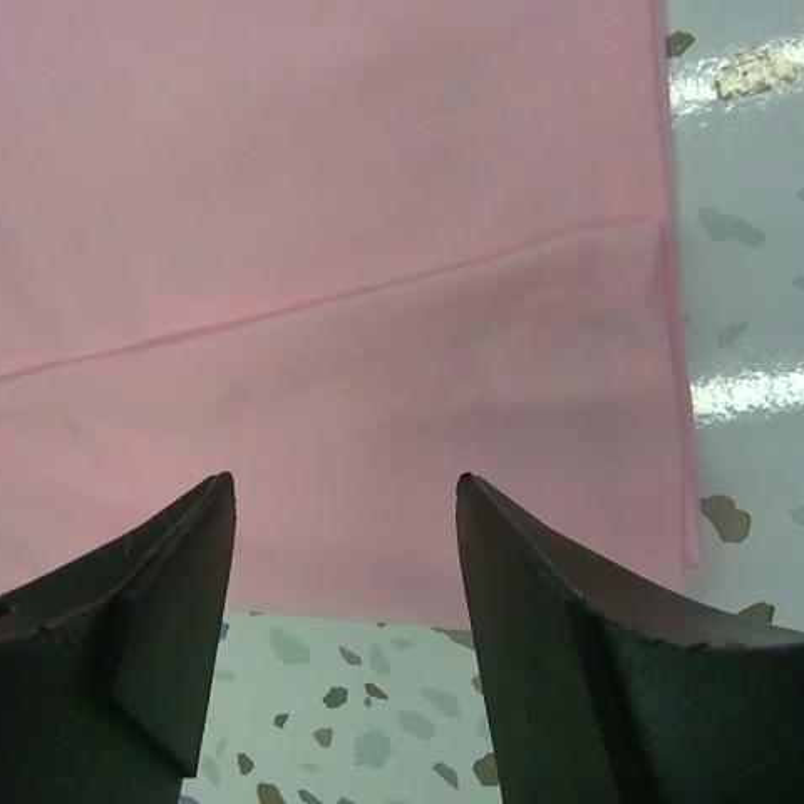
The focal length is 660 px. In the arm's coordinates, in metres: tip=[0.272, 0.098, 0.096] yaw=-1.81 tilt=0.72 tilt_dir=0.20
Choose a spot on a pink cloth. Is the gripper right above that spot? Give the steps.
Pink cloth: at (334, 252)
Spot straight below the gripper: (433, 408)
Gap right in the picture ≈ -0.035 m
Gap up in the picture ≈ 0.052 m
Picture right, in the arm's axes = (cos(yaw), sin(yaw)) = (cos(-1.81), sin(-1.81)) = (-0.237, -0.972)
Picture up, in the arm's axes = (-sin(yaw), cos(yaw)) = (0.972, -0.237)
Move = gap right · picture right + gap up · picture up = -0.035 · (-0.237, -0.972) + 0.052 · (0.972, -0.237) = (0.059, 0.022) m
Target = tip + move = (0.272, 0.098) + (0.059, 0.022) = (0.331, 0.120) m
Length of the move = √(0.059² + 0.022²) = 0.063 m
Lined up (within 0.02 m)? 0.063 ≥ 0.02, so no
